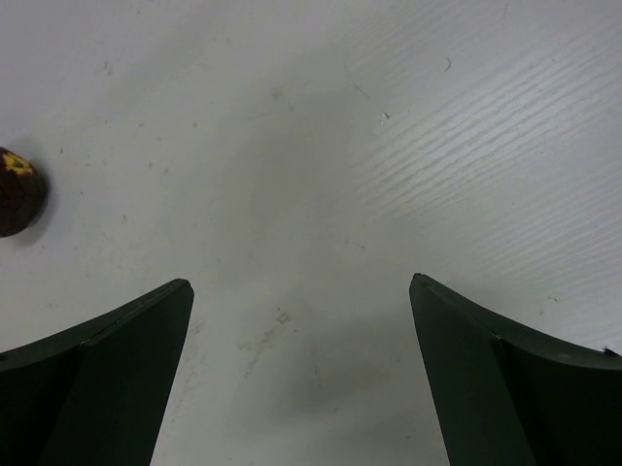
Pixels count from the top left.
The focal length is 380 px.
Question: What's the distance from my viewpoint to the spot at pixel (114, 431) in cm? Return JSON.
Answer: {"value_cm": 9.2}

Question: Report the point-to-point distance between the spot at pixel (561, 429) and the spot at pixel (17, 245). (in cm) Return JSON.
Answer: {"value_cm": 39.2}

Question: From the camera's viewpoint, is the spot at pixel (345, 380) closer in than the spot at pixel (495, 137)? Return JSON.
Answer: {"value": false}

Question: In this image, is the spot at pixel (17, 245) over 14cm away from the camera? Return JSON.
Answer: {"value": true}

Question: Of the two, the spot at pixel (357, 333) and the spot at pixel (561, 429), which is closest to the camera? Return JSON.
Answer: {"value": "spot at pixel (561, 429)"}

